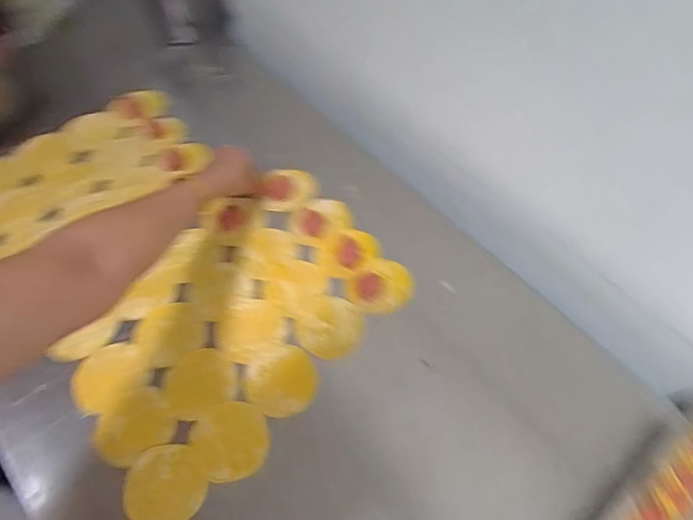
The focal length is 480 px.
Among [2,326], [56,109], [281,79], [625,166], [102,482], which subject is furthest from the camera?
[281,79]

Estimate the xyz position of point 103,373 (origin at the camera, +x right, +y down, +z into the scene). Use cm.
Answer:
(-28.7, 13.4, 56.3)

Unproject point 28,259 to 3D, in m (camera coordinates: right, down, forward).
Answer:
(-0.238, -0.001, 0.357)

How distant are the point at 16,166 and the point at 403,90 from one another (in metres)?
0.746

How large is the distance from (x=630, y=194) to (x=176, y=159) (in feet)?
2.154

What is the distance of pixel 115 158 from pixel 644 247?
774mm

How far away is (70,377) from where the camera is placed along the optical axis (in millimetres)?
556

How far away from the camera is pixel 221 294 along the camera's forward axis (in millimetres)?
624

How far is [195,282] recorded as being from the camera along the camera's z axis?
2.079ft

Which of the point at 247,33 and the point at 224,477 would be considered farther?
the point at 247,33

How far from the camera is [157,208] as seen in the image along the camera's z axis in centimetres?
46.7

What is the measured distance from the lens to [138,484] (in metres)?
0.504

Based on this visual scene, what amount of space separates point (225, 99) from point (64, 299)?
2.264 ft

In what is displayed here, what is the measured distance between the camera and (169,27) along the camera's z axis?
972mm

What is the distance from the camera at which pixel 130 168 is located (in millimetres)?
746

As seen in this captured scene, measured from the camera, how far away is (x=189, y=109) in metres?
0.987

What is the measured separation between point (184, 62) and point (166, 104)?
0.441 feet

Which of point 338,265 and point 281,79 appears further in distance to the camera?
point 281,79

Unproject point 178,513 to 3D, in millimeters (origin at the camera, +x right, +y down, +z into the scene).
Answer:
(-172, 260, 489)

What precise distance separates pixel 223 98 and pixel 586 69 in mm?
678

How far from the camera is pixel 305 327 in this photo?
60.3 centimetres

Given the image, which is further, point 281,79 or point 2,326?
point 281,79

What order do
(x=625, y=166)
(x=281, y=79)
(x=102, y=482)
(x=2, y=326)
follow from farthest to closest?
1. (x=281, y=79)
2. (x=625, y=166)
3. (x=102, y=482)
4. (x=2, y=326)
